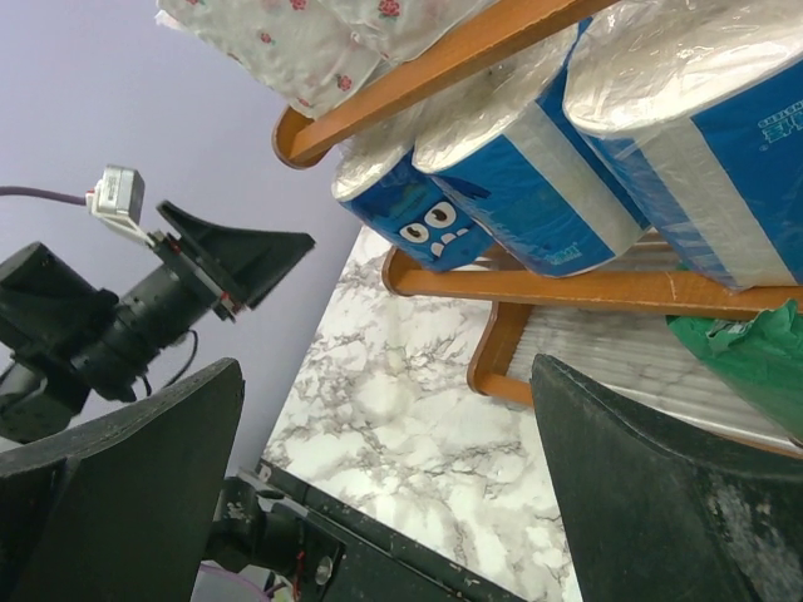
[request] Which half of a non-mirrored copy of this photo contains the green-wrapped paper towel roll at column 757, row 356, right or left?
A) left B) right
[reply] B
[request] If the image's left-right axis were kept as is, which side of the white paper towel roll at column 506, row 153 would the green-wrapped paper towel roll at column 757, row 356 be on: right or left?
A) right B) left
[reply] A
